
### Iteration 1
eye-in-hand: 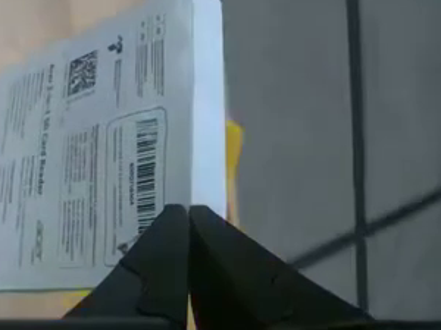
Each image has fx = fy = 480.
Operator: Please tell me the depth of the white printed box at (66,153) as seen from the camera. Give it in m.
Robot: 0.14 m
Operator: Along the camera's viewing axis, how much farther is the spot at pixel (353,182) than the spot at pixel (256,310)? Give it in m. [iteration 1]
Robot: 1.97 m
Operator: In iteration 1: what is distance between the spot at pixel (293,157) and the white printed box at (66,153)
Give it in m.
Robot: 1.67 m

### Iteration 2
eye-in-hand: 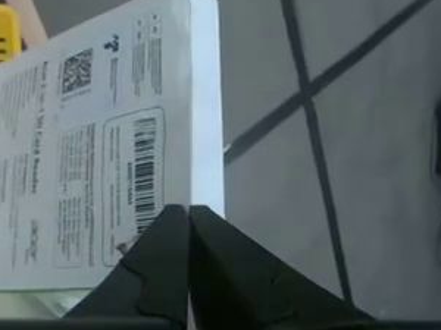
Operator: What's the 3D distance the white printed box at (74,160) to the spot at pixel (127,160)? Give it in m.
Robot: 0.02 m
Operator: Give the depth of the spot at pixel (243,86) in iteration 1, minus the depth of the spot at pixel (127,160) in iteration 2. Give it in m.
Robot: 1.44 m
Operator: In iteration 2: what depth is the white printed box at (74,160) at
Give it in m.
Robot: 0.14 m
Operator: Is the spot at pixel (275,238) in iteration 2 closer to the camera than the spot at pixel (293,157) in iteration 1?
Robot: No
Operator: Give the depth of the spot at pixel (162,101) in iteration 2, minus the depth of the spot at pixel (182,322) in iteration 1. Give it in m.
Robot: 0.06 m
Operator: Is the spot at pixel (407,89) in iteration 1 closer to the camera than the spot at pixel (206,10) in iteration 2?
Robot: No
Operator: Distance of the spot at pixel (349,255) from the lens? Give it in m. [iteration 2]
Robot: 2.58 m
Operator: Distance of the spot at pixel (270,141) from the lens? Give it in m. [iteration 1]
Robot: 1.69 m
